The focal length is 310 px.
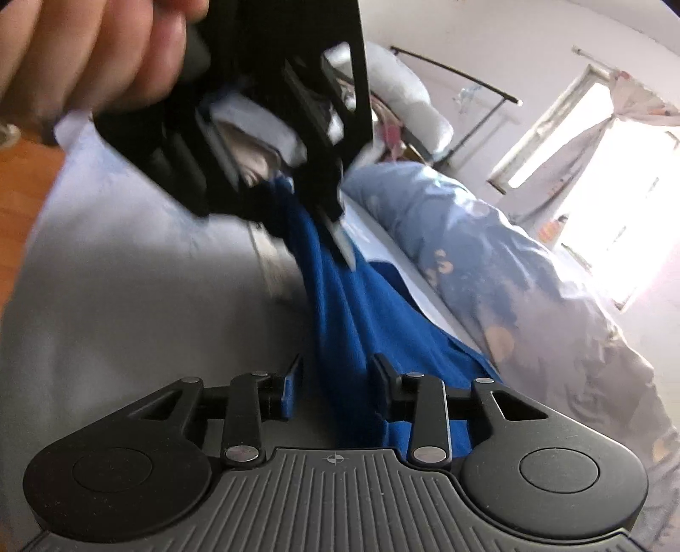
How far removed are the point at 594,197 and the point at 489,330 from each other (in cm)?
111.2

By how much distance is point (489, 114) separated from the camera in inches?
53.47

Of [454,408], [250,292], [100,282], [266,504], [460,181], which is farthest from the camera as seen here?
[460,181]

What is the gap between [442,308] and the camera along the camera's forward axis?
0.597 metres

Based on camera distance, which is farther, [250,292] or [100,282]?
[250,292]

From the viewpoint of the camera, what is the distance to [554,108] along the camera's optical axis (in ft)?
3.988

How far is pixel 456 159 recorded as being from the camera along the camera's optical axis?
153.4 centimetres

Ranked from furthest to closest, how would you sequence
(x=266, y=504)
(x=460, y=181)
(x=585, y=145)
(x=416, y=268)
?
(x=460, y=181)
(x=585, y=145)
(x=416, y=268)
(x=266, y=504)

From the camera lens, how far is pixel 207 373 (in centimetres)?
12.4

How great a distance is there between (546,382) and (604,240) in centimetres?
102.7

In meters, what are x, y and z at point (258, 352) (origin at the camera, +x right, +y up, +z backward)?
(-0.039, -0.033, -0.155)

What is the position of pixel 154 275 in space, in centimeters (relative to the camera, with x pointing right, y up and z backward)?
(-8.9, 0.5, -14.0)

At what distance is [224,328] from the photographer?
150 mm

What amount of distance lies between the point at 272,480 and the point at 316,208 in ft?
0.452

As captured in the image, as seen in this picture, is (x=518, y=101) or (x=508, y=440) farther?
(x=518, y=101)

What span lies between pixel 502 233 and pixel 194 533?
0.830m

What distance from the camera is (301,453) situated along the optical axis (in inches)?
2.25

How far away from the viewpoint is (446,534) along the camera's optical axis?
3.6 centimetres

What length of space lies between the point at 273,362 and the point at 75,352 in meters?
0.095

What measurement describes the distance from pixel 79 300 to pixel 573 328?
2.596 ft

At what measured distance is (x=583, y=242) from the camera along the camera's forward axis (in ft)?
3.725

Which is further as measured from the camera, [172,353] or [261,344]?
[261,344]

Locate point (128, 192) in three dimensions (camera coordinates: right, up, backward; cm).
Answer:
(-13.2, 5.9, -16.7)
